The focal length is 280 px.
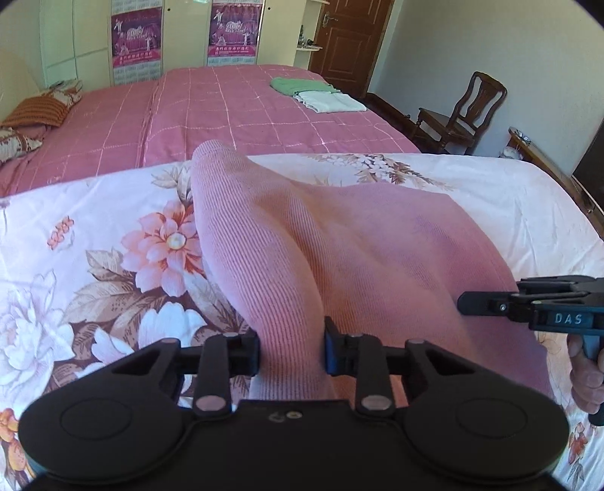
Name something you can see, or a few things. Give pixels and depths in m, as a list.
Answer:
- wooden chair (457, 113): 1.860 m
- pink ribbed knit garment (339, 249): 0.177 m
- pink checked cover (234, 110): 0.915 m
- floral quilt (94, 264): 0.177 m
- door (347, 38): 2.206 m

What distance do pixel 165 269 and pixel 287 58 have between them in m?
2.331

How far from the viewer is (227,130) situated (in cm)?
79.9

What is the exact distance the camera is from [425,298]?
176 millimetres

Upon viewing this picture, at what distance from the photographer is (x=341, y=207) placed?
0.710ft

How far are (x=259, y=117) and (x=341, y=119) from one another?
12.61 inches

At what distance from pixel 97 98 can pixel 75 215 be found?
1.462m

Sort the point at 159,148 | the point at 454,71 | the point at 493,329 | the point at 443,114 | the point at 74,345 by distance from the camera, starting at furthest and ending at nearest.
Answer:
1. the point at 443,114
2. the point at 454,71
3. the point at 159,148
4. the point at 493,329
5. the point at 74,345

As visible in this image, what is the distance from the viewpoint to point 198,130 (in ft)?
2.538

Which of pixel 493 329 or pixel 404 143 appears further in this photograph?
pixel 404 143

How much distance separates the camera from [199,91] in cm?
102.0

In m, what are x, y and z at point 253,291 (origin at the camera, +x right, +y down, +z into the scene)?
(-0.018, 0.015, 0.122)

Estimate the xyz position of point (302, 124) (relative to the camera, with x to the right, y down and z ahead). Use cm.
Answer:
(2.6, -45.9, 90.3)

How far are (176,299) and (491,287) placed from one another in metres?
0.233

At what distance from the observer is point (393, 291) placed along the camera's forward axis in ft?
0.567

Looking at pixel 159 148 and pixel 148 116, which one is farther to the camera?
pixel 148 116

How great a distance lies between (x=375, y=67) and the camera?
2570 millimetres

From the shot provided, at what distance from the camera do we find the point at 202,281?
0.629ft
